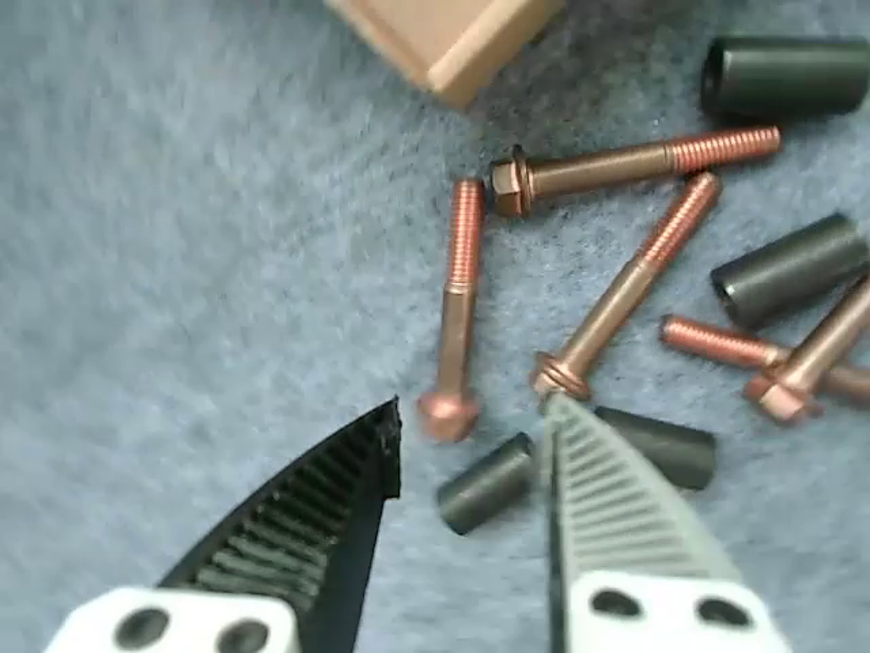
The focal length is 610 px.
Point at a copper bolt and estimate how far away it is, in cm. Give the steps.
Position in the image: (558, 373)
Opposite edges: (553, 390), (691, 180)
Size in the image = √((691 - 553)² + (390 - 180)²) = 251 px
Physical size ≈ 6.7 cm
Depth = focal length × physical size / size in the image = 610 × 6.7 / 251 = 16.3 cm
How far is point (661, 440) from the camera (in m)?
0.175
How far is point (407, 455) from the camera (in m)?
0.202
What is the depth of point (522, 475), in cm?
18.2
